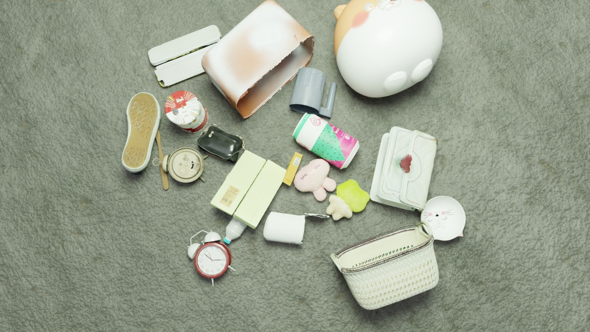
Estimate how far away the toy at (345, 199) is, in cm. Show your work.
Edge pixels: (327, 214), (358, 184)
True size ≈ 11.5 cm
Size in the image = sqrt((358 - 327)^2 + (214 - 184)^2) = 43 px
Focal length ≈ 420 px
Distance = focal length * true size / size in the image = 420 * 11.5 / 43 = 112.3 cm
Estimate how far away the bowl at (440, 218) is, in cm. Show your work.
Edge pixels: (420, 218), (466, 218)
True size ≈ 12.0 cm
Size in the image = 466 - 420 = 46 px
Distance = focal length * true size / size in the image = 420 * 12.0 / 46 = 109.6 cm
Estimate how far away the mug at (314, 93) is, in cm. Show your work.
Edge pixels: (318, 69), (309, 113)
True size ≈ 12.1 cm
Size in the image = sqrt((318 - 309)^2 + (113 - 69)^2) = 45 px
Distance = focal length * true size / size in the image = 420 * 12.1 / 45 = 112.9 cm
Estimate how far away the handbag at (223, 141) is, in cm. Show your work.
Edge pixels: (201, 133), (242, 153)
True size ≈ 12.2 cm
Size in the image = sqrt((242 - 201)^2 + (153 - 133)^2) = 46 px
Distance = focal length * true size / size in the image = 420 * 12.2 / 46 = 111.4 cm
